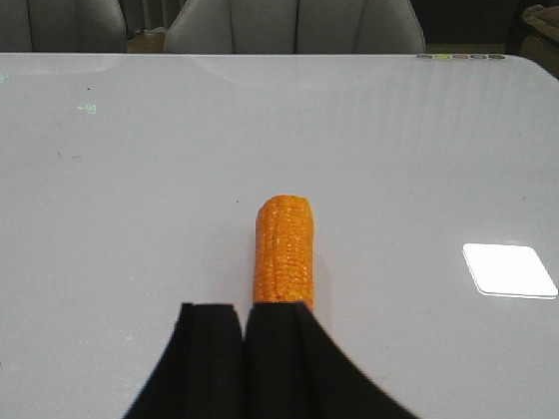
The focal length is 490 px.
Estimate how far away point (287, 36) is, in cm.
99.5
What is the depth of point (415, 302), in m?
0.34
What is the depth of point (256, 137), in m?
0.57
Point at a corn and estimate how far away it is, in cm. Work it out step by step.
Location: (284, 248)
Edge pixels: (256, 252), (313, 253)
Size in the image = √((313 - 256)² + (253 - 252)²) = 57 px
True size ≈ 3.9 cm
Depth = focal length × true size / size in the image = 490 × 3.9 / 57 = 33.5 cm
